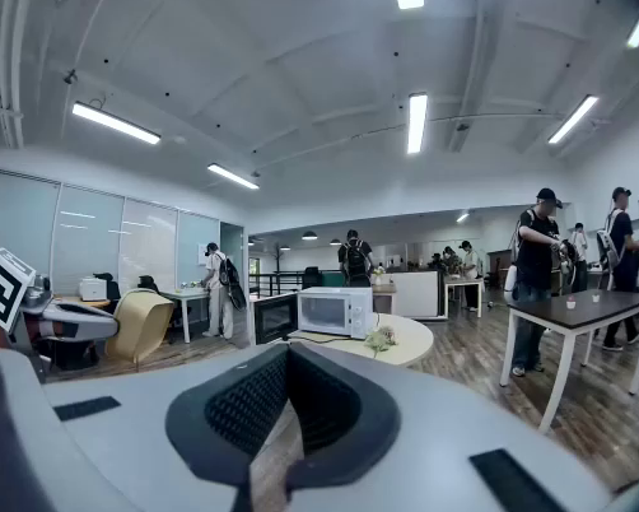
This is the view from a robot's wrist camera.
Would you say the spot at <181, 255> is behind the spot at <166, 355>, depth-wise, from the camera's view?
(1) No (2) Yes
2
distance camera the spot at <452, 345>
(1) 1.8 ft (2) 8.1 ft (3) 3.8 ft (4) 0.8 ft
2
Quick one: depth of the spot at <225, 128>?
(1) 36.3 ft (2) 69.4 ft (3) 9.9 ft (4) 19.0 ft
3
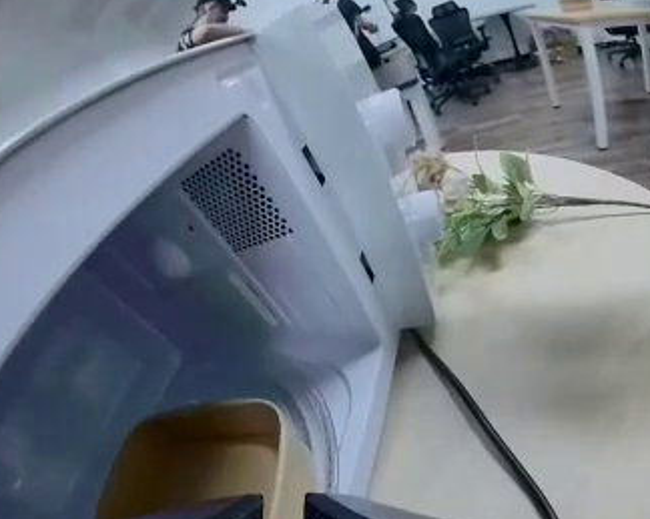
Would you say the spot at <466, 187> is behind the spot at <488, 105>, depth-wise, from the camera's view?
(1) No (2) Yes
1
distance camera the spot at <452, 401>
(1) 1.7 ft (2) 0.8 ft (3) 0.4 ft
2
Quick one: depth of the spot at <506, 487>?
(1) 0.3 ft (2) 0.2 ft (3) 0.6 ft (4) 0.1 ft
3
